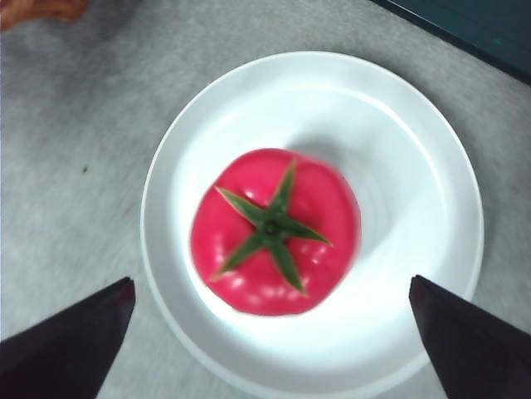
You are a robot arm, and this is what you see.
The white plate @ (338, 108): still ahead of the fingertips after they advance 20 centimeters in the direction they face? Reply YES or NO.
NO
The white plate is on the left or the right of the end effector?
right
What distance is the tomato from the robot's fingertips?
roughly 2.9 centimeters
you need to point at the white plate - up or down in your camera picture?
up
